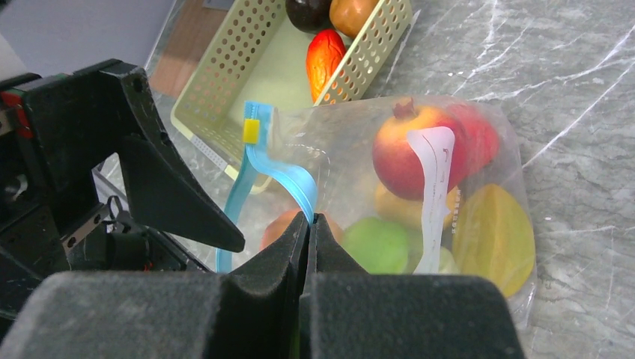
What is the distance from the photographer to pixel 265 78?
0.49 m

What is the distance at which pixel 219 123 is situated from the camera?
504mm

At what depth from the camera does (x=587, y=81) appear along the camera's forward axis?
302 mm

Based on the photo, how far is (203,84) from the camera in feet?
1.48

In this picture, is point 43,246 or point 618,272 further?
point 618,272

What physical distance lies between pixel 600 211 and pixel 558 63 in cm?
14.7

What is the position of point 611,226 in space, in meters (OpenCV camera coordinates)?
(0.246, 0.041, 0.274)

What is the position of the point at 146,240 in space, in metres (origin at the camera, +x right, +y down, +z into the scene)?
(-0.287, 0.101, 0.523)

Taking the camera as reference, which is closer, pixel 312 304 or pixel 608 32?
pixel 312 304

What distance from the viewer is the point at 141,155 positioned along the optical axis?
0.600 ft

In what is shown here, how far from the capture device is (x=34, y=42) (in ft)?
1.82

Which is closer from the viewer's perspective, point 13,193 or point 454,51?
point 13,193

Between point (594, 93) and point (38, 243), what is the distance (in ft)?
1.40

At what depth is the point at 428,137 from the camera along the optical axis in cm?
22.2

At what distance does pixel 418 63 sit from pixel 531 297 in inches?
10.63

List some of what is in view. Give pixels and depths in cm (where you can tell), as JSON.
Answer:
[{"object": "green fruit", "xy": [375, 242]}, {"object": "teal zipper", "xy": [288, 176], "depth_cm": 14.9}, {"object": "yellow star fruit", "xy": [494, 228], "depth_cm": 26.9}, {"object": "red pomegranate", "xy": [405, 149]}]

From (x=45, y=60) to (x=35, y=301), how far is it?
2.462 feet

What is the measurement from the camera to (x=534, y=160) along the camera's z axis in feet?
1.02
